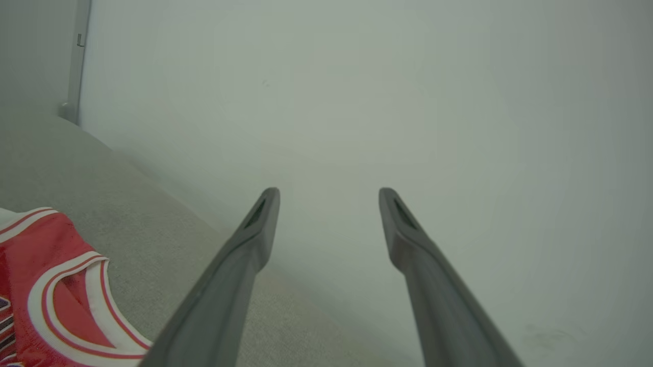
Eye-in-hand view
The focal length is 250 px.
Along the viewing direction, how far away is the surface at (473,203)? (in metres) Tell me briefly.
Maybe 0.459 m.
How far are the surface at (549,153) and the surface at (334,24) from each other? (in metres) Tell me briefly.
Best guess: 0.452 m.
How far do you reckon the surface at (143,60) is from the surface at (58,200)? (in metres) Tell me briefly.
Looks like 0.485 m.
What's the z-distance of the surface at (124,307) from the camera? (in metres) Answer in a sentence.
That's 0.258 m.
